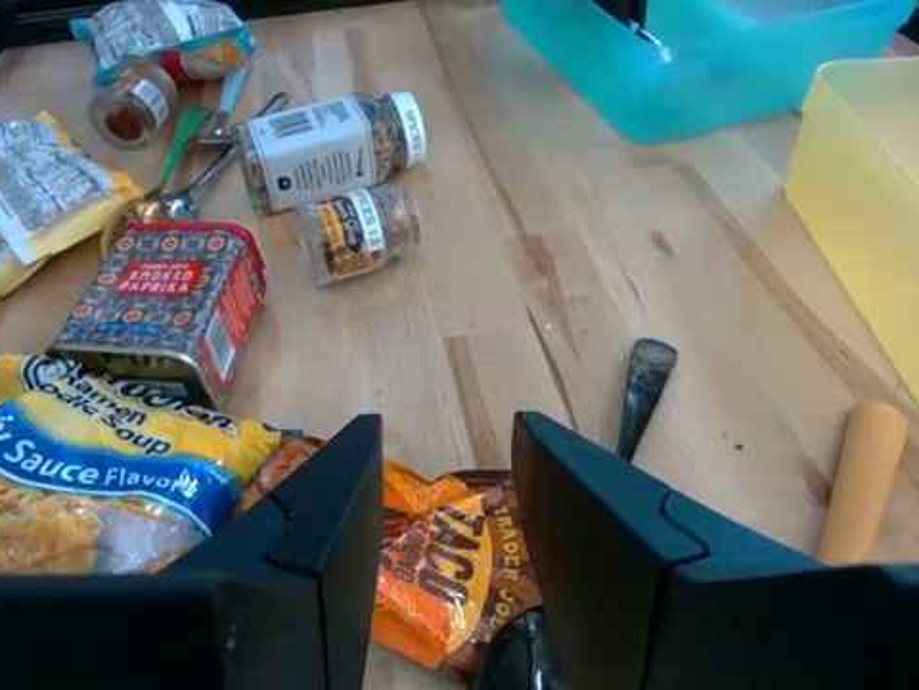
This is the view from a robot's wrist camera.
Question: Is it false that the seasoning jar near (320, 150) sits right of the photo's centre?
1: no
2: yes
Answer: 2

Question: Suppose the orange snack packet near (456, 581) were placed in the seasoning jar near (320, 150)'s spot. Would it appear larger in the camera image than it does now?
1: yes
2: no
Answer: 2

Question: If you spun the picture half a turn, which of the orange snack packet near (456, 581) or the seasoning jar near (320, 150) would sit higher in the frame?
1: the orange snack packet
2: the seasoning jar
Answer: 1

